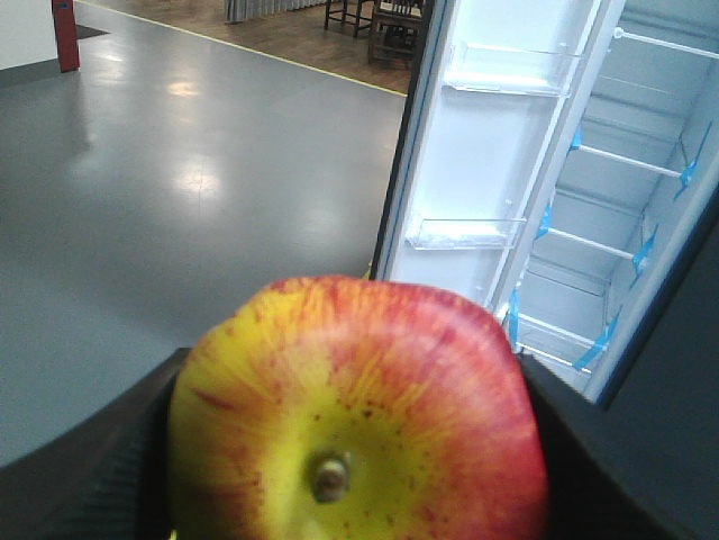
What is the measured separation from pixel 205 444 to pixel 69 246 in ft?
7.935

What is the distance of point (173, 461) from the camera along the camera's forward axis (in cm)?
9.3

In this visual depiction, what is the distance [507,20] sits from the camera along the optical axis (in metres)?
1.103

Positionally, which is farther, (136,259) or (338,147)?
(338,147)

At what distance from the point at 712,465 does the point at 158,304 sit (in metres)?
1.782

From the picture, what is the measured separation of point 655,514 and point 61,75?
441.9 cm

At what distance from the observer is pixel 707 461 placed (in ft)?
4.902

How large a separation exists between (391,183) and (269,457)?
3.914 ft

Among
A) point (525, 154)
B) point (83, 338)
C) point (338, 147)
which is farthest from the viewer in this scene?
point (338, 147)

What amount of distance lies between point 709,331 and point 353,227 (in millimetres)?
1614

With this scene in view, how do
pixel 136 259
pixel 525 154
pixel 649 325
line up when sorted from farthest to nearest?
1. pixel 136 259
2. pixel 649 325
3. pixel 525 154

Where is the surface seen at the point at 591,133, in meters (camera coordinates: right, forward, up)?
(0.734, 1.752, 0.372)

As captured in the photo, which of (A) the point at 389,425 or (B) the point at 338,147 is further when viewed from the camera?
(B) the point at 338,147

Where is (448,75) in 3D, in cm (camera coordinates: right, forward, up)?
(18.2, 110.3, 34.8)

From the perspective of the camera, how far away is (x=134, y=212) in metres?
2.516

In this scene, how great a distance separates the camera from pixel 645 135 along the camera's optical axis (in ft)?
5.561

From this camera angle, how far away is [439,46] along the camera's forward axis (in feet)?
3.559

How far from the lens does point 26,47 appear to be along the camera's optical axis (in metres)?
3.462

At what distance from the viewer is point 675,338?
1385mm

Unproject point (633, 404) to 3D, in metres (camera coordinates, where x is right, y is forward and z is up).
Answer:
(0.745, 1.513, -0.410)

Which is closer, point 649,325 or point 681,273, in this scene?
point 681,273

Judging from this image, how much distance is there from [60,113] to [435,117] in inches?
113.79

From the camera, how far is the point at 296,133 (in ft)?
11.738
